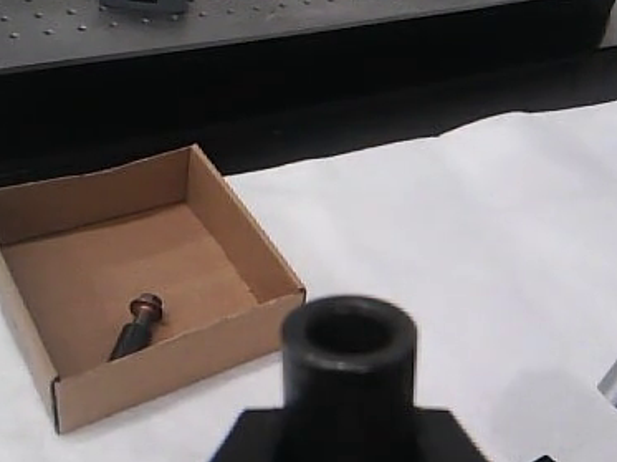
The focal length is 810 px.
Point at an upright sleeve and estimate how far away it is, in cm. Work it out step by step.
Pixel: (349, 385)
Edges: (282, 430), (414, 430)
Apparent span = 414 - 282 = 132 px
Physical span: about 1.7 cm
Distance = focal length * physical span / apparent span = 810 * 1.7 / 132 = 10.4 cm
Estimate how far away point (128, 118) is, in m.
0.639
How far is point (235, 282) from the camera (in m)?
0.534
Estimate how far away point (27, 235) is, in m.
0.525
